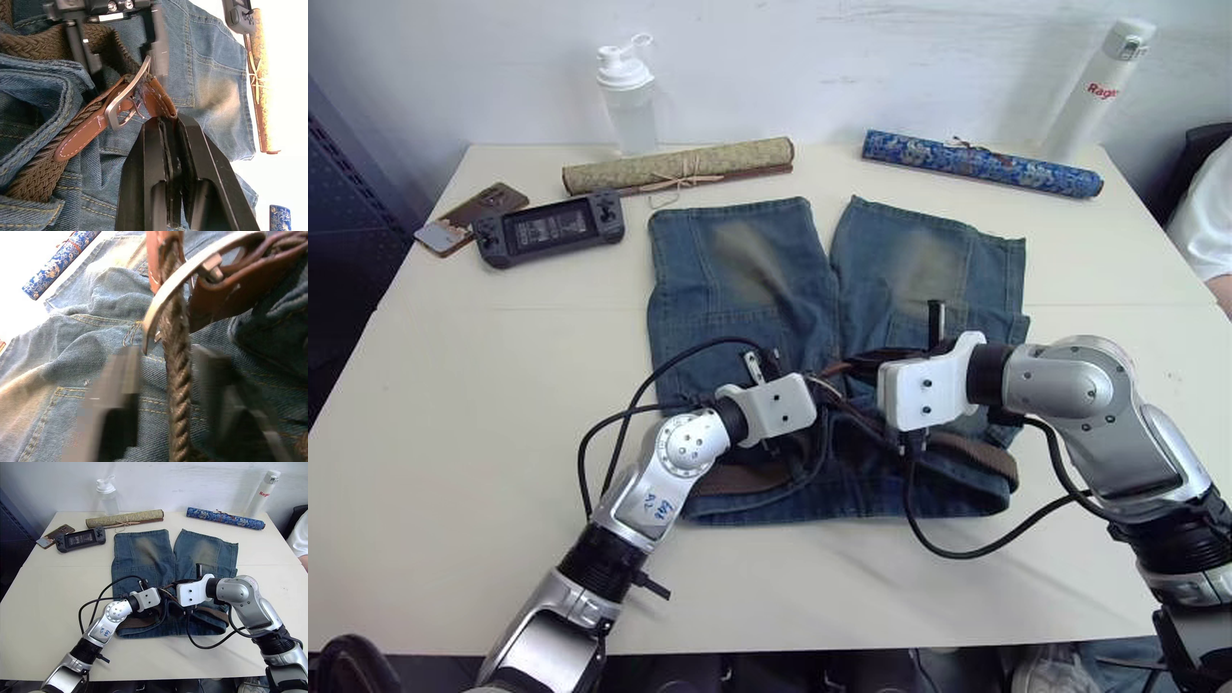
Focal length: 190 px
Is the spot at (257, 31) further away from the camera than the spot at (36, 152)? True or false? true
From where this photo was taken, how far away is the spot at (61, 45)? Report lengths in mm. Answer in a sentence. From where the picture was taken, the spot at (61, 45) is about 121 millimetres away.
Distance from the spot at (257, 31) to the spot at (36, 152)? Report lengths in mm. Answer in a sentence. In the real scene, the spot at (36, 152) and the spot at (257, 31) are separated by 622 millimetres, point to point.
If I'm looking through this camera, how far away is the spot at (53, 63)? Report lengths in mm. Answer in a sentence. From the viewpoint of this photo, the spot at (53, 63) is 88 millimetres away.
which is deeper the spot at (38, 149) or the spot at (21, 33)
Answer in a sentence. Of the spot at (38, 149) and the spot at (21, 33), the one sitting further away is the spot at (21, 33).
